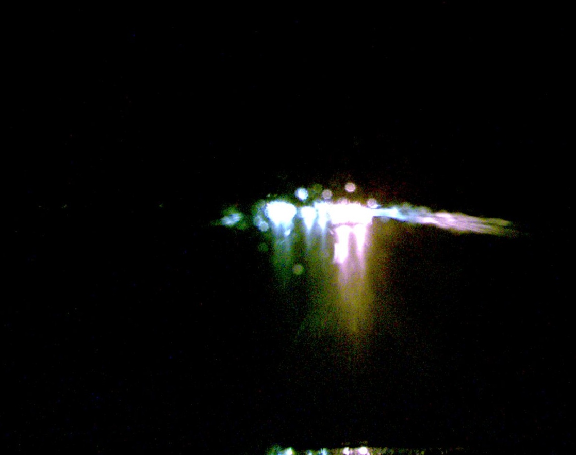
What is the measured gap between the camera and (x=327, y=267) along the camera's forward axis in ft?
40.7

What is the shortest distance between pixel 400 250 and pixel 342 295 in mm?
7375

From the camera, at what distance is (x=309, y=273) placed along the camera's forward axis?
38.0ft

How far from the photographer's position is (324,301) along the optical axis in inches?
323

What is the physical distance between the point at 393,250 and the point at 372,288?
7060 mm

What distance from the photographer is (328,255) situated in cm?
1532

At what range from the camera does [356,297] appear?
822cm

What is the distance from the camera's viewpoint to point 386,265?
12189 mm

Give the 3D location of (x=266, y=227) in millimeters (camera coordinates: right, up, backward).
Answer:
(-1552, -12, -35117)

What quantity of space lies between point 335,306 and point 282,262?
6229 mm

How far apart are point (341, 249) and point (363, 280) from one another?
6.49m

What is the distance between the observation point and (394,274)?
35.1ft

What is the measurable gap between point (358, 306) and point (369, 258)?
5.95m

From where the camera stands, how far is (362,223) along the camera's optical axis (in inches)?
1332

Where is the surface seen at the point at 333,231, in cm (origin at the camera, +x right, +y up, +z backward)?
(255, -24, -2656)

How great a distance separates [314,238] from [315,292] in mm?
13399

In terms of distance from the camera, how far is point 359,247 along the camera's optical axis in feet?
55.7

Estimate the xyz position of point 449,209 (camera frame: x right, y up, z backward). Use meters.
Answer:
(13.56, 1.46, -38.25)
